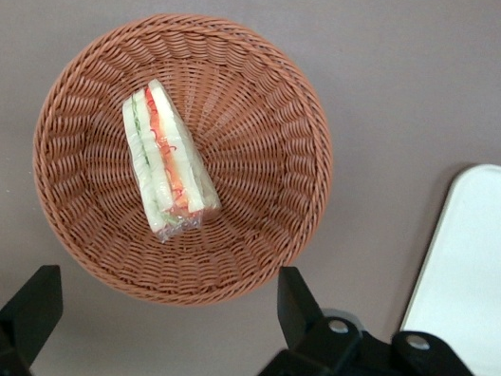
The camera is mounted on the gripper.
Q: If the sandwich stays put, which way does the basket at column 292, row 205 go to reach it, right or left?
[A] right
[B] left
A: B
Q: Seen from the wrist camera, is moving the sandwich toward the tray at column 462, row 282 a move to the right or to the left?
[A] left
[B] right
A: B
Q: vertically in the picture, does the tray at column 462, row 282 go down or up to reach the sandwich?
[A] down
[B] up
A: B
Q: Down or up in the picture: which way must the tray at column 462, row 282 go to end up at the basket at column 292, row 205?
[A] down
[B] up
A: B
